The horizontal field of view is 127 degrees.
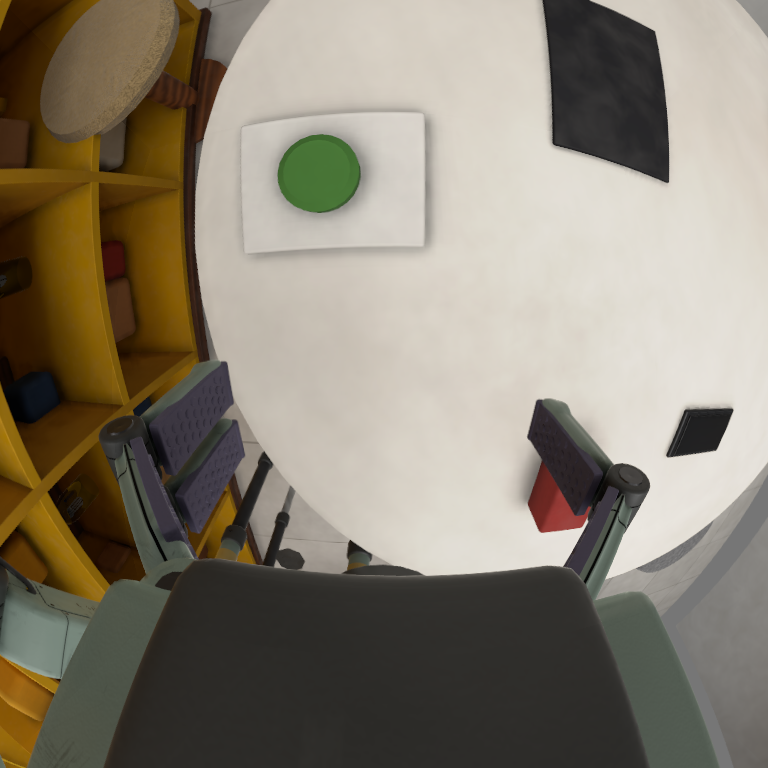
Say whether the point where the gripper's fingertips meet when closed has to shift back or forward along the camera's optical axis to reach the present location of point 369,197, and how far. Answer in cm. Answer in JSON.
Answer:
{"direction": "forward", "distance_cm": 13.9}

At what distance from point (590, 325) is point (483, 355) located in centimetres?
13.0

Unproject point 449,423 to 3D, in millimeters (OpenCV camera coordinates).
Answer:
(73, 44, 381)

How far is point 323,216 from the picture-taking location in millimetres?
279

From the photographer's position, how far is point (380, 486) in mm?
421

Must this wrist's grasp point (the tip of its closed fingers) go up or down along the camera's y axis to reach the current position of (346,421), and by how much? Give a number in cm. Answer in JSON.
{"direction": "down", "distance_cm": 2.9}

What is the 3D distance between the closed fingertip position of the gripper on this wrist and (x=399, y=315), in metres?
0.214

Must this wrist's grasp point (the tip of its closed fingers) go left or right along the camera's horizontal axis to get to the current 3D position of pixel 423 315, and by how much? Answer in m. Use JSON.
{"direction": "right", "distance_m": 0.038}

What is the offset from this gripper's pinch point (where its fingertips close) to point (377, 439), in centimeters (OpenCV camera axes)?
(-0.7, 5.1, 25.9)

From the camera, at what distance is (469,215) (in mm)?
289

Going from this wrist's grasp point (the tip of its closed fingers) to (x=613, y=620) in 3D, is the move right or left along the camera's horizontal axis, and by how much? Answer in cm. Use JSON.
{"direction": "right", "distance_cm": 3.1}

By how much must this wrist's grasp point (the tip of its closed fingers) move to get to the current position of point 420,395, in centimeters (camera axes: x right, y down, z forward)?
(3.9, 0.0, 23.5)

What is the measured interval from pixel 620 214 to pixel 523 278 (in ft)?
0.462

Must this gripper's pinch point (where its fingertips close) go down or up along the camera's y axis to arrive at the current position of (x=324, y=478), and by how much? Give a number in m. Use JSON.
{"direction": "down", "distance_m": 0.106}

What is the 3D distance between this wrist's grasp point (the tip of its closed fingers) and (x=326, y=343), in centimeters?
22.6

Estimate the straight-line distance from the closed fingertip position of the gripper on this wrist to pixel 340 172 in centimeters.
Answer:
21.6

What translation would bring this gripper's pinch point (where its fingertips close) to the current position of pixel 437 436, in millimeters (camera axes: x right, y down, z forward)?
(61, 47, 257)

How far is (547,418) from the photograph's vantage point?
11.8cm

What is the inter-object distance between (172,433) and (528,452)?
40.1cm

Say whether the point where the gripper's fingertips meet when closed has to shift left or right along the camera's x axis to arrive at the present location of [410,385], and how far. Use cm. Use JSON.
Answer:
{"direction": "right", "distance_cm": 2.8}
